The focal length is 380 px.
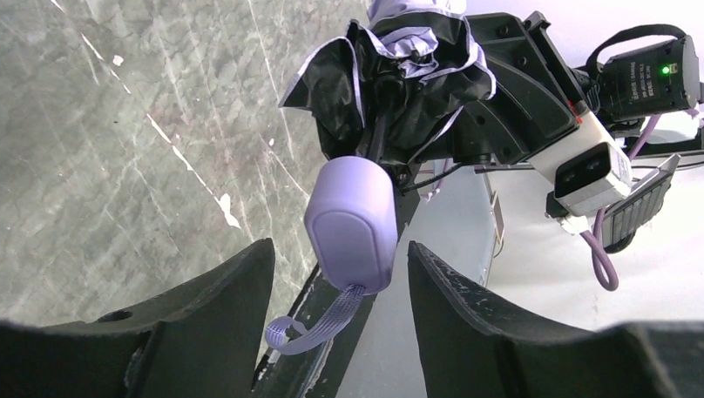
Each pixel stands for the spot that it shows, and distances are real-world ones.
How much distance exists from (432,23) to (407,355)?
19.92 inches

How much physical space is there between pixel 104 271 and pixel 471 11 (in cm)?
72.9

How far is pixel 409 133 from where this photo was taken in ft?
0.66

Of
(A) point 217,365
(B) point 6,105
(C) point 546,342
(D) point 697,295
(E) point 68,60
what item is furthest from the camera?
(D) point 697,295

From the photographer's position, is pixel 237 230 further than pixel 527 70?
Yes

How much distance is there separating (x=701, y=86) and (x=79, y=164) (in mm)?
449

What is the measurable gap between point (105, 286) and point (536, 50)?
1.118ft

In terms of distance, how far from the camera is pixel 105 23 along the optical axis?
9.72 inches

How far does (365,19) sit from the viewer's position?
0.52m

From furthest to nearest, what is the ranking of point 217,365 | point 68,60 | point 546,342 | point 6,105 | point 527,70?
point 527,70 → point 68,60 → point 6,105 → point 217,365 → point 546,342

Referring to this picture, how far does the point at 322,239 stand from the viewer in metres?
0.13

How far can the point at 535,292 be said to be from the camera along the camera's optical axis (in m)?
1.57

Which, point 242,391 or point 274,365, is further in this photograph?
point 274,365

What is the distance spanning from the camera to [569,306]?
60.19 inches

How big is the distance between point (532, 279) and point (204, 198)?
1.54 metres

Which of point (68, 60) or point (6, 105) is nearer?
point (6, 105)

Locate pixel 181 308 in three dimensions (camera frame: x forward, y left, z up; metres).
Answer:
(0.080, 0.036, -0.023)

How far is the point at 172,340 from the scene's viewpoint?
0.213ft

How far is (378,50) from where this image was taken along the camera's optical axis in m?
0.18

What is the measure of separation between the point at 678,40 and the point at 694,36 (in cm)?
49.7

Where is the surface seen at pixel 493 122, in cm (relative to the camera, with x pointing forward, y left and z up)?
(29.2, -11.0, 6.0)

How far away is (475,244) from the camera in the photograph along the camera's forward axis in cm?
90.0

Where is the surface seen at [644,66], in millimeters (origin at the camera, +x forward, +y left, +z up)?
(284, -223, 101)
